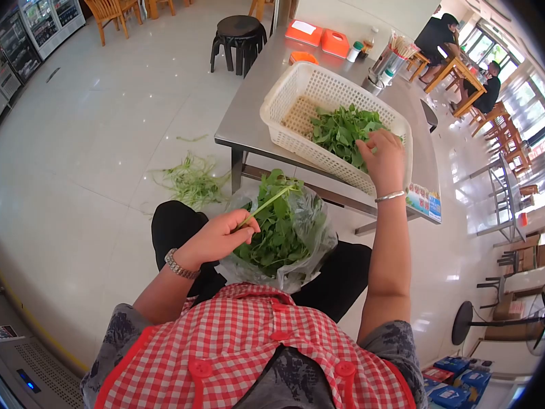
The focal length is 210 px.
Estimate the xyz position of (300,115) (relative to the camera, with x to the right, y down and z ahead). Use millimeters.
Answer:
(81, -255, 560)

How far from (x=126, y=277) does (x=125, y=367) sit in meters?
0.89

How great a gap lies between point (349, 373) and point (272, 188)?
33.8 cm

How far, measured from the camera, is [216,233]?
1.056 ft

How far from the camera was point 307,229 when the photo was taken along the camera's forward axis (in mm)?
634

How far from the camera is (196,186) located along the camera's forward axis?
0.99 m

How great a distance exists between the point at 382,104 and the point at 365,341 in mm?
595

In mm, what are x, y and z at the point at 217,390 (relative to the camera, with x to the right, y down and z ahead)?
(-46, 166, 127)

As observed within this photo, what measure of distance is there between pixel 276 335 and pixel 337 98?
0.61 m

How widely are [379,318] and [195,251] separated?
0.32 metres

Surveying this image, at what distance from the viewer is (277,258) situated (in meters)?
0.62

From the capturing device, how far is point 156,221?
0.48 meters

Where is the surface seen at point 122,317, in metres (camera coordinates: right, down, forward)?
(-0.206, 0.157, 0.204)

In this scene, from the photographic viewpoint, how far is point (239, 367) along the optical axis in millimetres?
165

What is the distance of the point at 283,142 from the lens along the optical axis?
0.48 meters

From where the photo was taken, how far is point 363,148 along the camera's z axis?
0.38 meters

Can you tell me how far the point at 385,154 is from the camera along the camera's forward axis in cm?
33.1

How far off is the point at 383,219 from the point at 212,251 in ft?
0.98
